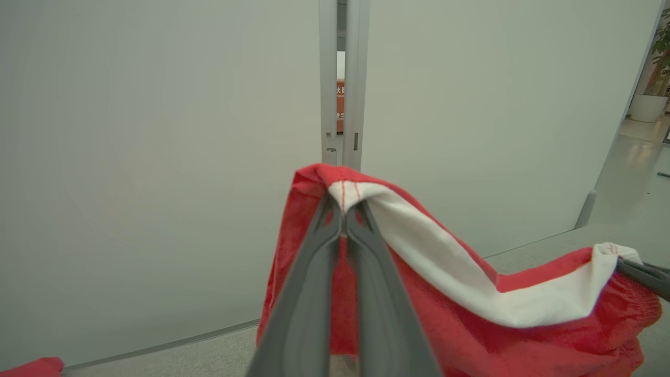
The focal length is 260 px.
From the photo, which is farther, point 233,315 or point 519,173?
point 519,173

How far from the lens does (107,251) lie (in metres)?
0.43

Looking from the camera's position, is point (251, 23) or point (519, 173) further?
point (519, 173)

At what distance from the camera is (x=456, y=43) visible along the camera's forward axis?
0.49 meters

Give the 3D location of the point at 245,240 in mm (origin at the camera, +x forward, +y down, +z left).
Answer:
(510, 121, 177)

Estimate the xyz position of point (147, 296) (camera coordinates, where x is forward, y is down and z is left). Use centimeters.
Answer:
(48.5, 22.7, 36.4)

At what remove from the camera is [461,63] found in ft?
1.67

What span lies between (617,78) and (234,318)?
119.6 cm

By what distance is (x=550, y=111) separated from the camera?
2.074 ft

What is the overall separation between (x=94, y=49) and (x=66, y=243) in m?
0.32

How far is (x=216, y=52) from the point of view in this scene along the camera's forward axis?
38.9cm

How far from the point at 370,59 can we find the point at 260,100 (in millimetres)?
208

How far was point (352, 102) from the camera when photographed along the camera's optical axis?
477 millimetres

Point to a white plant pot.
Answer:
(647,107)

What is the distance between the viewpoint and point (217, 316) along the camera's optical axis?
0.55 metres

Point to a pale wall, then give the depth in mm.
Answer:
(157, 156), 411 mm

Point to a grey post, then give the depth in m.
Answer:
[355,78], 0.463 m

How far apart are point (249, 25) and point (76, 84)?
10.31 inches

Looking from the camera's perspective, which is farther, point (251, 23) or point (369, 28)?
point (369, 28)

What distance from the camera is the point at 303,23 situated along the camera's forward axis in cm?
41.1
